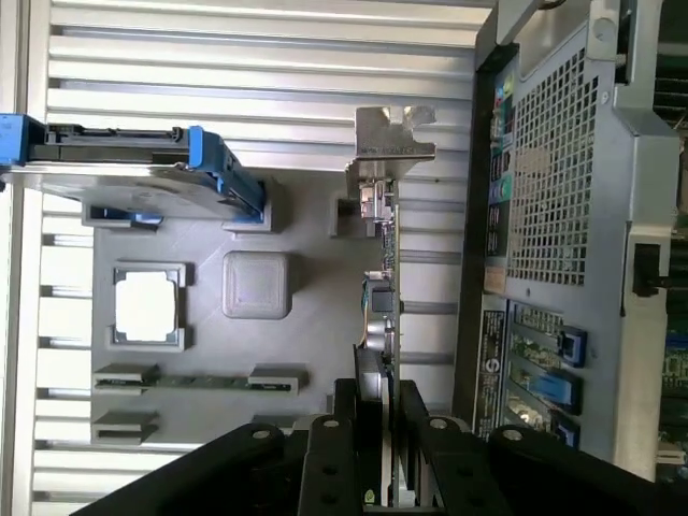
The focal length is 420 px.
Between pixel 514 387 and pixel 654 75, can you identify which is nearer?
pixel 654 75

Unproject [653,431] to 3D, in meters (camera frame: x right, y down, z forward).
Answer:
(0.115, 0.063, 0.155)

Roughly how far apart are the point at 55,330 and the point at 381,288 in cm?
29.4

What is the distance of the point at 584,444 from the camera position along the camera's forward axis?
0.174 m

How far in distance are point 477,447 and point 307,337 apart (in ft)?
0.772

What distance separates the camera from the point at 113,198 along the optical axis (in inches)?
9.25

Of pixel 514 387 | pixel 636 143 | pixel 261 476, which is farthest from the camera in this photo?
pixel 514 387

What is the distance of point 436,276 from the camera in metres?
0.326

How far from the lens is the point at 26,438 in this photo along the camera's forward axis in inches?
12.80

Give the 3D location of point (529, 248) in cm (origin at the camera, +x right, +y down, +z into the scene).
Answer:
(10.5, -0.8, 23.8)

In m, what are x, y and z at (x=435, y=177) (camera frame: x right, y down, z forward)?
(0.071, -0.065, 0.326)

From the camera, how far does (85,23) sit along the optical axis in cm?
32.5

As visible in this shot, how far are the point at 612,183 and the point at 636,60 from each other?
0.170ft

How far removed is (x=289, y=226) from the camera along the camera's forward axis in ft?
1.051

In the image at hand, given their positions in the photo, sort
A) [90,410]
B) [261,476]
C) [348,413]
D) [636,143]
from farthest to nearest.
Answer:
[90,410] → [636,143] → [348,413] → [261,476]

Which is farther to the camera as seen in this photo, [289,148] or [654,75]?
[289,148]

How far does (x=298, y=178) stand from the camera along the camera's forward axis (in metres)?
0.322

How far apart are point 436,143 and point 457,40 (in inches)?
3.18

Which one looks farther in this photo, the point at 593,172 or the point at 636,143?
the point at 593,172

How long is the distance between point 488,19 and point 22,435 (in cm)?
46.0

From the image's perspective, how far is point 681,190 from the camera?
0.992ft

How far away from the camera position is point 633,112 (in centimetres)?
16.6

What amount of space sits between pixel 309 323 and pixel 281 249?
59 millimetres
